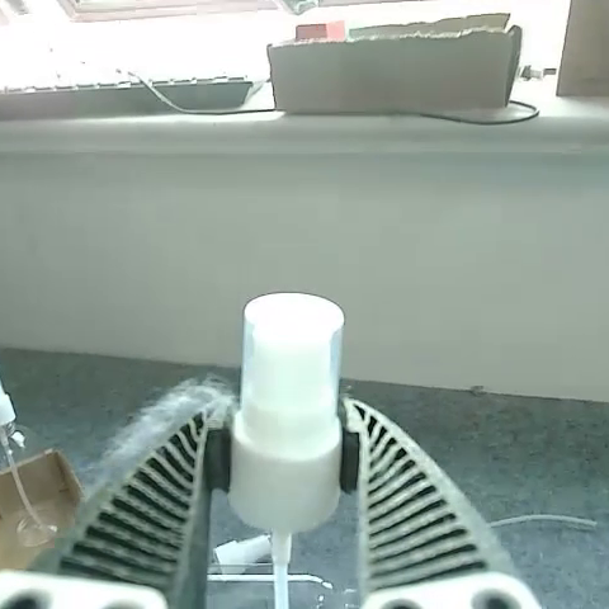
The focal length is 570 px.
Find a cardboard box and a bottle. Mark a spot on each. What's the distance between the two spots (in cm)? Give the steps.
Cardboard box: pixel (448, 64), depth: about 38.0 cm
Bottle: pixel (12, 443), depth: about 39.9 cm
Difference across the image: about 39.3 cm
Depth difference = 39.9 - 38.0 = 1.9 cm
Distance = sqrt(difference across the image^2 + depth difference^2) = sqrt(39.3^2 + 1.9^2) = 39.3 cm
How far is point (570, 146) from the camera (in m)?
0.41
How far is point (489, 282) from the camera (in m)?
0.50
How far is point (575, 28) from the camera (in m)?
0.42
